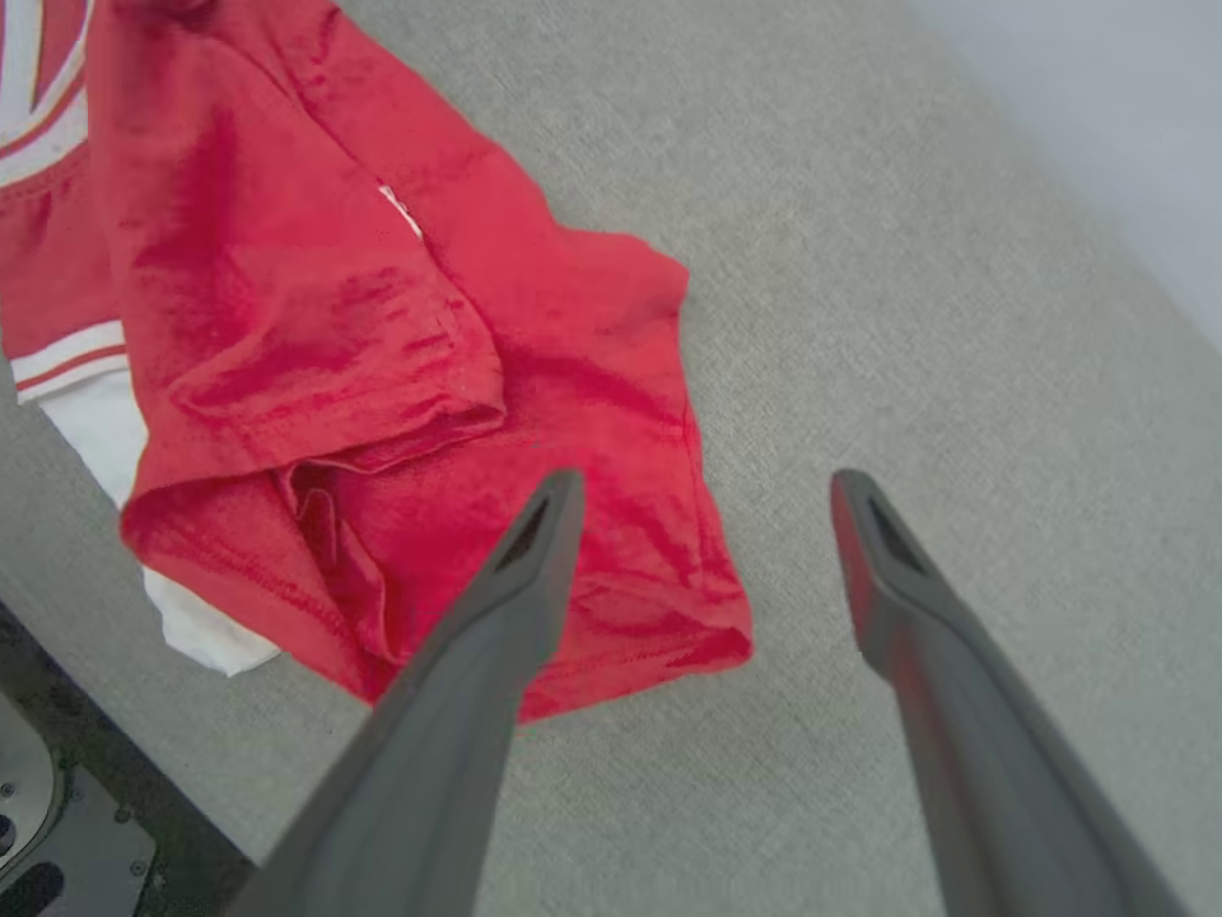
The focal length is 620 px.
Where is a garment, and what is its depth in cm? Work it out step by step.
Position in the image: (368, 357)
Endpoints: (130, 379), (676, 319)
Apparent size = √((676 − 130)² + (379 − 319)²) = 549 px
Real size ≈ 18.3 cm
Distance = focal length × real size / apparent size = 620 × 18.3 / 549 = 20.7 cm
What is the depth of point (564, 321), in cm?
22.3
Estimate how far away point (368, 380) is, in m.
0.201
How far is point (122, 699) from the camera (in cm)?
21.1
